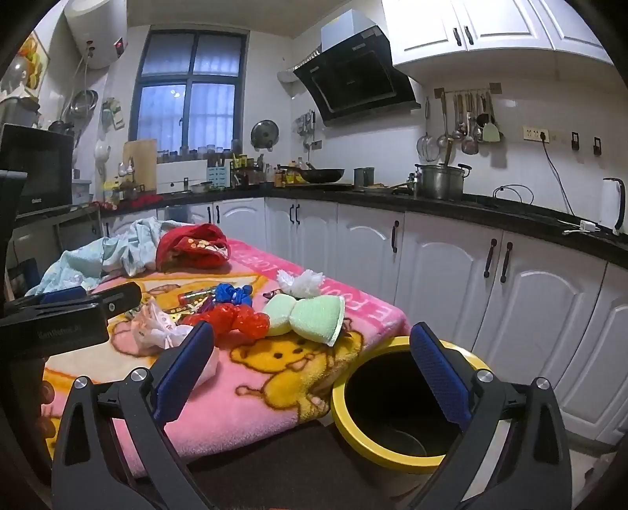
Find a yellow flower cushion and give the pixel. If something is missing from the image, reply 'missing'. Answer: missing
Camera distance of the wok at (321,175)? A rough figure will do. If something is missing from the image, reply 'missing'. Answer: 154 centimetres
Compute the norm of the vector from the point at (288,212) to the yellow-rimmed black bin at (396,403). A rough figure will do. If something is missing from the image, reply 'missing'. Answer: 135 centimetres
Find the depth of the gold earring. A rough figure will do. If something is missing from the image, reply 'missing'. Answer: missing
